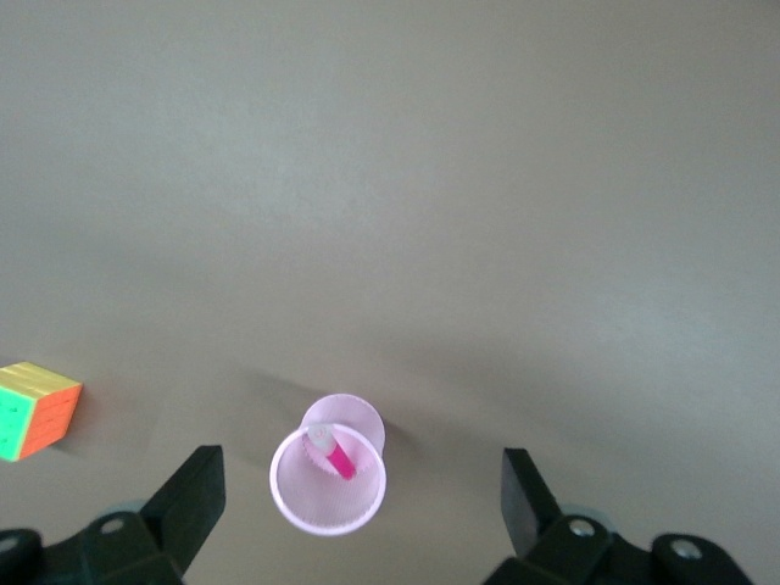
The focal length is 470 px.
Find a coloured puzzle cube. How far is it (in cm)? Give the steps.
Location: (38, 410)
Edge pixels: (41, 367), (41, 449)
Size in the image = 449 - 367 = 82 px
Physical size ≈ 7.6 cm
Depth = focal length * physical size / size in the image = 470 * 7.6 / 82 = 43.6 cm
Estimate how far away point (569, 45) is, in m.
0.433
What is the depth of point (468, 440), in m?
0.462
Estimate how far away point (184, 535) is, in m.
0.123
